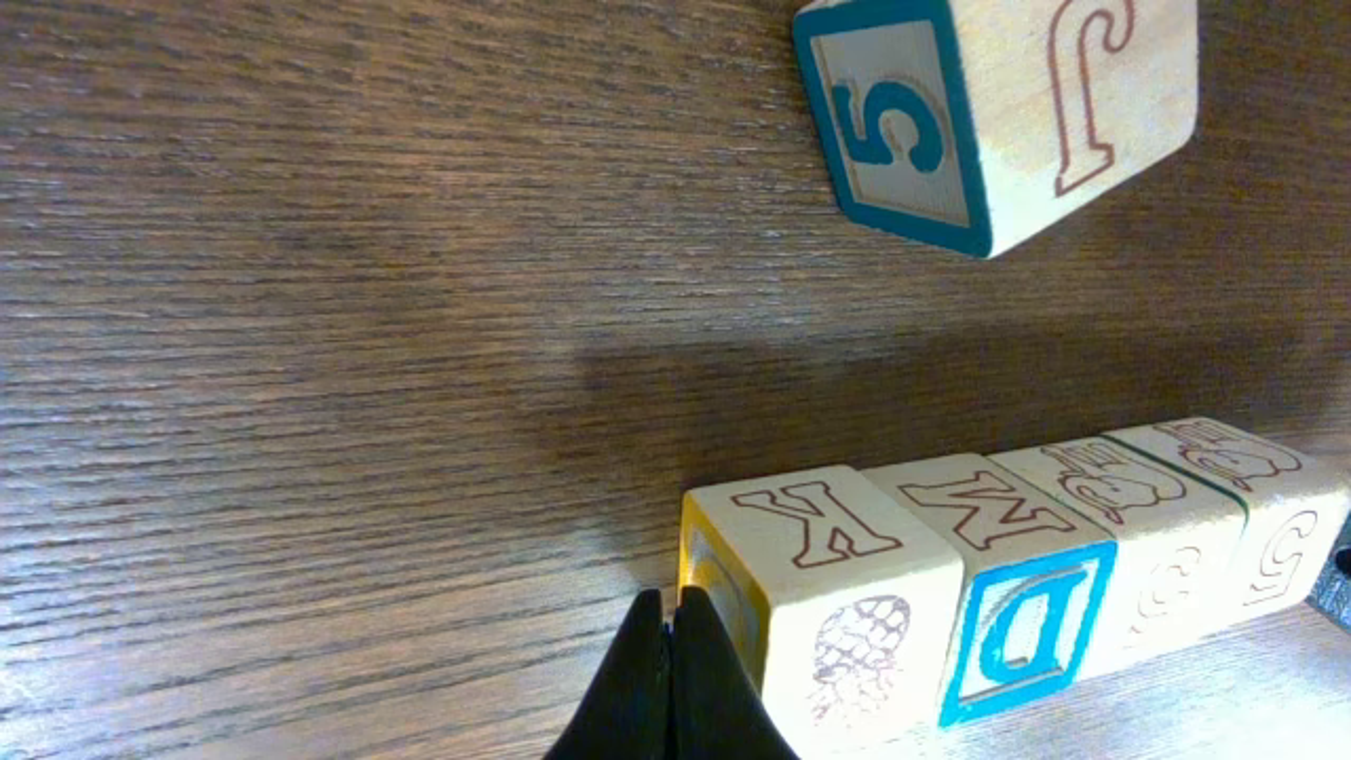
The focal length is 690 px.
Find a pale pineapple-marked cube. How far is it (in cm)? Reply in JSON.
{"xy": [1174, 520], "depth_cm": 11.0}
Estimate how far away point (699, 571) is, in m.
0.105
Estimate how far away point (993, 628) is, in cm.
10.0
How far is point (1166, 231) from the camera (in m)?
0.128
